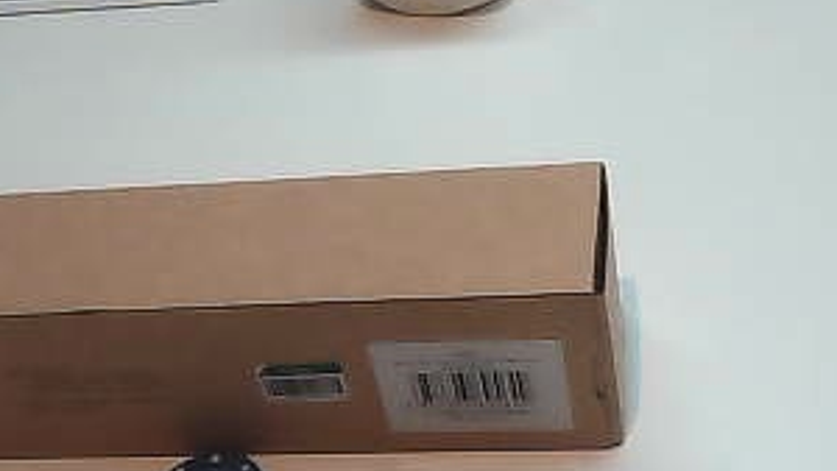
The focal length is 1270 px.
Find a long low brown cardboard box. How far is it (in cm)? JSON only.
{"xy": [171, 321], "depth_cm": 38.9}
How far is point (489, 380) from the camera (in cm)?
39.0
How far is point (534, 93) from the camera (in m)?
0.559
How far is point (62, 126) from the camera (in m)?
0.597
